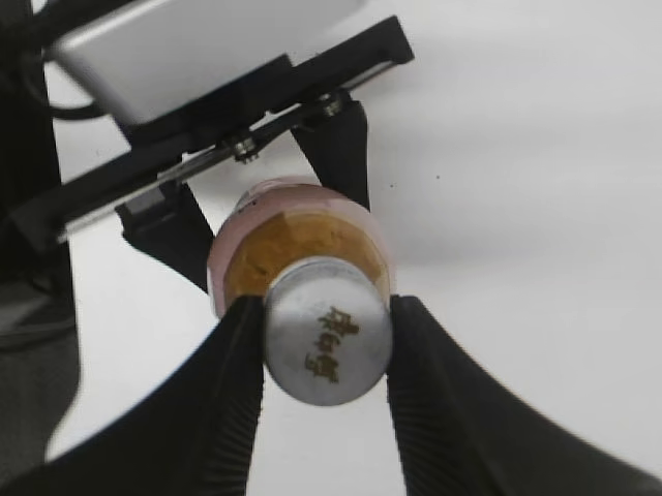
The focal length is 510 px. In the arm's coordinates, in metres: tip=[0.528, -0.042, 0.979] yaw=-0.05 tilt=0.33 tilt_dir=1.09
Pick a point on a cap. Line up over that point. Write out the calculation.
Cap: pixel (328, 345)
Spot straight below the gripper: (328, 335)
Gap right in the image: about -0.003 m
Gap up in the image: about 0.006 m
Image right, in the arm's axes = (cos(yaw), sin(yaw)) = (cos(-0.05), sin(-0.05)) = (0.999, -0.050)
Image up, in the arm's axes = (-sin(yaw), cos(yaw)) = (0.050, 0.999)
Move = gap right * image right + gap up * image up = -0.003 * (0.999, -0.050) + 0.006 * (0.050, 0.999) = (-0.003, 0.006) m
New position = tip + move = (0.528, -0.042) + (-0.003, 0.006) = (0.525, -0.036) m
Length of the move = sqrt((-0.003)^2 + 0.006^2) = 0.007 m
Lined up before the move (within 0.02 m)? 0.007 < 0.02, so yes
